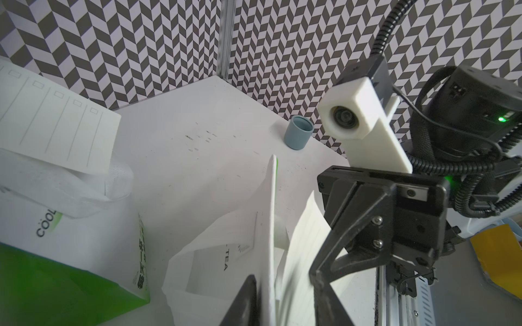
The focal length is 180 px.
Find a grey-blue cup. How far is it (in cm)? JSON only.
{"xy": [298, 136], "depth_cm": 53.6}
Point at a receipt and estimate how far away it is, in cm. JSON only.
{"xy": [299, 247], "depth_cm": 11.6}
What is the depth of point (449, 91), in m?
0.15
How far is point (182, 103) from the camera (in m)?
0.52
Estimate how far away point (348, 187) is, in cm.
15.0
